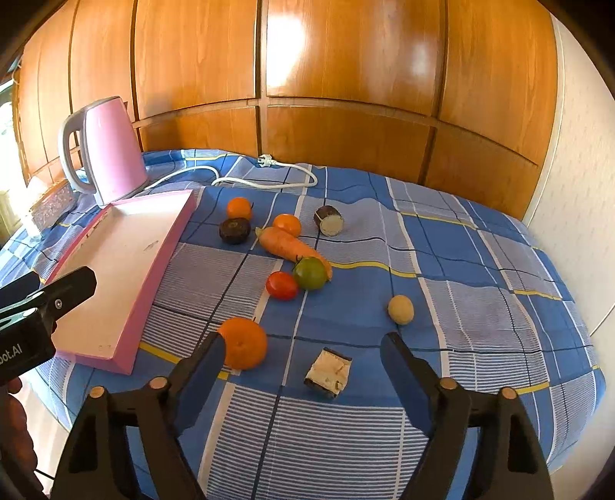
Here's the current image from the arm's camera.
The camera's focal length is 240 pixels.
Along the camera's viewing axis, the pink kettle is 321 mm out.
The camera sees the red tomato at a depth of 217 mm.
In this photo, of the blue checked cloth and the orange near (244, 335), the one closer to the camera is the orange.
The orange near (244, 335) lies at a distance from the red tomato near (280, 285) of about 69 mm.
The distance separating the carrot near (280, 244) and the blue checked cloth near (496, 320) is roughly 273 mm.
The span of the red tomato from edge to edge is 31 mm.
